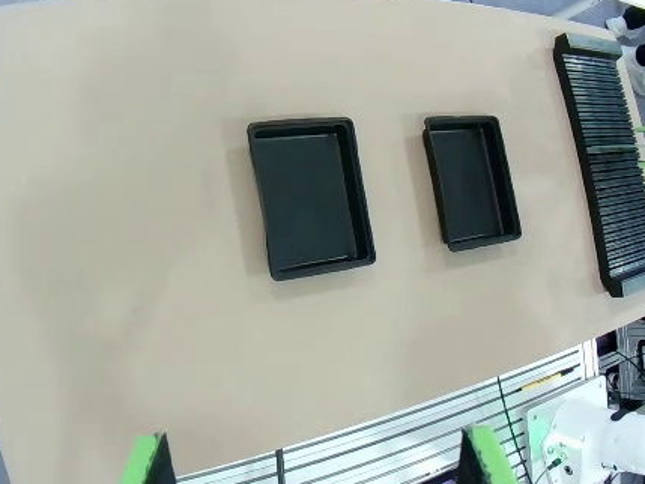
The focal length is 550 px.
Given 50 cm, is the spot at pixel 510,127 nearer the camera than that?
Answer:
no
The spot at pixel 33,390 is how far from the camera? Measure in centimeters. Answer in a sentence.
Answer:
In camera coordinates, the spot at pixel 33,390 has a depth of 52.4 cm.
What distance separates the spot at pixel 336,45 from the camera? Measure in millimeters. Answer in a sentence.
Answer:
The camera is separated from the spot at pixel 336,45 by 716 mm.
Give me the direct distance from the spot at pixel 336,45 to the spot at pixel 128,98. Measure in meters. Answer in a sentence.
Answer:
The spot at pixel 336,45 and the spot at pixel 128,98 sit about 0.291 m from each other.
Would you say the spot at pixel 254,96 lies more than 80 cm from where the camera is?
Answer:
no
